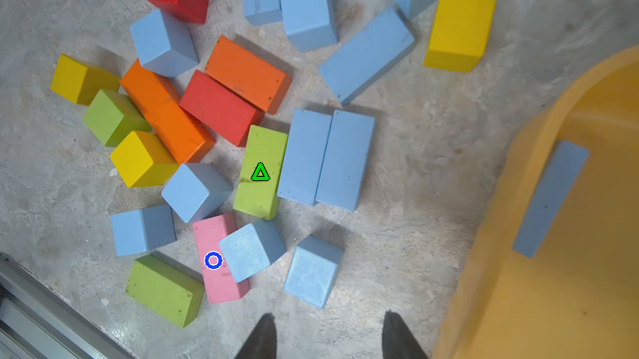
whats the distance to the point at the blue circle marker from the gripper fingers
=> 14.7 centimeters
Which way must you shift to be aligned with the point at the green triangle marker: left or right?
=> Left
